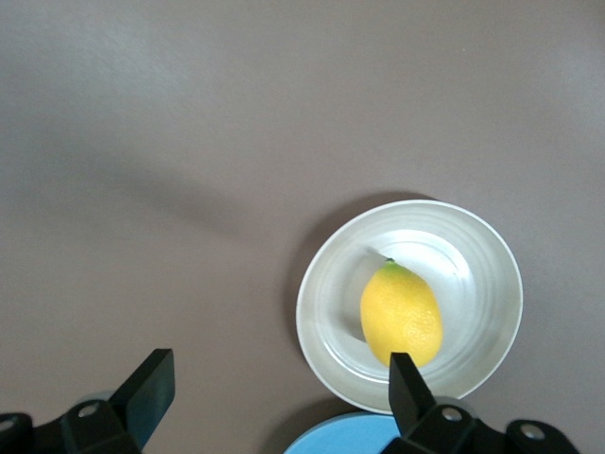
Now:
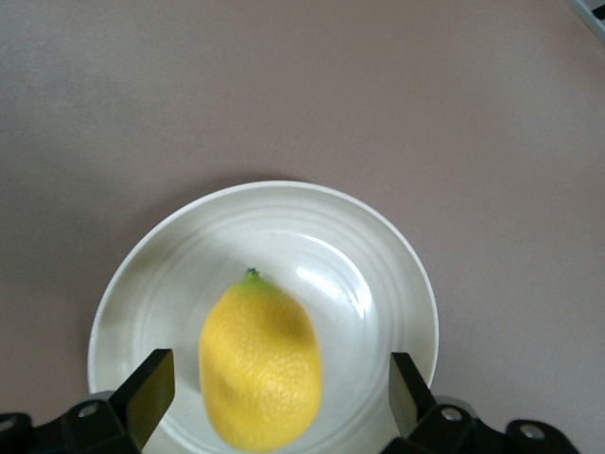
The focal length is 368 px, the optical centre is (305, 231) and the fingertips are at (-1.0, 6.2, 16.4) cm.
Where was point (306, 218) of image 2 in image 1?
[421, 219]
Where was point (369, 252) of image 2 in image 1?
[467, 239]
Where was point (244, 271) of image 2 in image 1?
[384, 260]
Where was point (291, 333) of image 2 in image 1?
[423, 298]
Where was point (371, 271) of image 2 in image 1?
[469, 252]
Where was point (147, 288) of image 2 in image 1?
[321, 274]
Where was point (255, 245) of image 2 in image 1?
[387, 240]
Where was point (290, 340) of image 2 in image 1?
[423, 303]
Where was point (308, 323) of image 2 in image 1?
[431, 291]
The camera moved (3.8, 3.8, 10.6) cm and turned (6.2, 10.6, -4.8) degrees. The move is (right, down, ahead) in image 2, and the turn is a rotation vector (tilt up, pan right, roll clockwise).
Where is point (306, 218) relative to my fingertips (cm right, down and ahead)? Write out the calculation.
Match in image 1: (421, 219)
Lens distortion: small
With the camera's turn undone = (421, 219) rotated by (-6.2, -10.6, 4.8) degrees = (349, 265)
Parallax in y = 265 - 218 = 47 px
Pixels from centre = 265 - 231 = 34 px
Depth = (focal length * move down - pixels from centre * move ahead) / parallax = (368 * 3.8 - 34 * 10.6) / 47 = (1398.4 - 360.4) / 47 = 1038 / 47 = 22.1 cm
Right of the camera = (x - centre x) * depth / focal length = (306 - 305) * 22.1 / 368 = 0.1 cm
Down from the camera = (y - centre y) * depth / focal length = (218 - 231) * 22.1 / 368 = -0.8 cm
From the fingertips = (right, down, depth) - fingertips = (0.1, -0.8, 22.1) - (-1.0, 6.2, 16.4) = (1.1, -7.0, 5.7) cm
If I closed now, would that point be between the fingertips? no
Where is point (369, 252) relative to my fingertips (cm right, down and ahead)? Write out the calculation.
Match in image 1: (467, 239)
Lens distortion: small
With the camera's turn undone = (467, 239) rotated by (-6.2, -10.6, 4.8) degrees = (389, 288)
Parallax in y = 288 - 252 = 36 px
Pixels from centre = 288 - 231 = 57 px
Depth = (focal length * move down - pixels from centre * move ahead) / parallax = (368 * 3.8 - 57 * 10.6) / 36 = (1398.4 - 604.2) / 36 = 794.2 / 36 = 22.1 cm
Right of the camera = (x - centre x) * depth / focal length = (369 - 305) * 22.1 / 368 = 3.8 cm
Down from the camera = (y - centre y) * depth / focal length = (252 - 231) * 22.1 / 368 = 1.3 cm
From the fingertips = (right, down, depth) - fingertips = (3.8, 1.3, 22.1) - (-1.0, 6.2, 16.4) = (4.8, -4.9, 5.7) cm
If I closed now, would that point be between the fingertips? no
